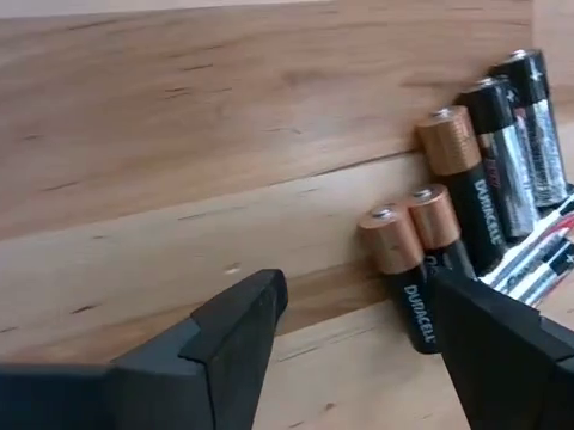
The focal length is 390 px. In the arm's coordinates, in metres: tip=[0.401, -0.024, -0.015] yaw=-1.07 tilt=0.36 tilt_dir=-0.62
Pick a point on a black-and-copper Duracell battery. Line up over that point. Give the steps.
Black-and-copper Duracell battery: at (446, 135)
Going straight down, the gripper lands at: (356, 285)
Offset right in the image: about 0.018 m
Offset up in the image: about 0.041 m
Image right, in the arm's axes = (cos(yaw), sin(yaw)) = (cos(-1.07), sin(-1.07)) = (0.480, -0.877)
Image up, in the arm's axes = (-sin(yaw), cos(yaw)) = (0.877, 0.480)
Move = offset right * image right + offset up * image up = 0.018 * (0.480, -0.877) + 0.041 * (0.877, 0.480) = (0.045, 0.004) m
Target = tip + move = (0.401, -0.024) + (0.045, 0.004) = (0.446, -0.020) m
Length of the move = sqrt(0.045^2 + 0.004^2) = 0.045 m
Lined up before moving (within 0.02 m)? 0.045 >= 0.02, so no
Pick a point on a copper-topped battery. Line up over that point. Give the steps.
Copper-topped battery: at (385, 225)
Going straight down, the gripper lands at: (356, 285)
Offset right in the image: about 0.002 m
Offset up in the image: about 0.021 m
Image right, in the arm's axes = (cos(yaw), sin(yaw)) = (cos(-1.07), sin(-1.07)) = (0.480, -0.877)
Image up, in the arm's axes = (-sin(yaw), cos(yaw)) = (0.877, 0.480)
Move = offset right * image right + offset up * image up = 0.002 * (0.480, -0.877) + 0.021 * (0.877, 0.480) = (0.019, 0.008) m
Target = tip + move = (0.401, -0.024) + (0.019, 0.008) = (0.420, -0.016) m
Length of the move = sqrt(0.019^2 + 0.008^2) = 0.021 m
Lined up before moving (within 0.02 m)? 0.021 >= 0.02, so no
